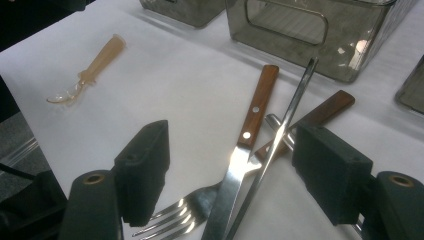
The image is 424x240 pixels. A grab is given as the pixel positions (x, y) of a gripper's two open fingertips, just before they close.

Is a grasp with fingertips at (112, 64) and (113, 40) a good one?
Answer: No

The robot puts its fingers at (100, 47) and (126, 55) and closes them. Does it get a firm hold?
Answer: Yes

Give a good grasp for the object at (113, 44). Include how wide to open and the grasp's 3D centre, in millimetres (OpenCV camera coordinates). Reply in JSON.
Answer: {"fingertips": [[92, 56], [117, 64]], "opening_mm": 57, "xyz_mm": [-147, -84, 298]}

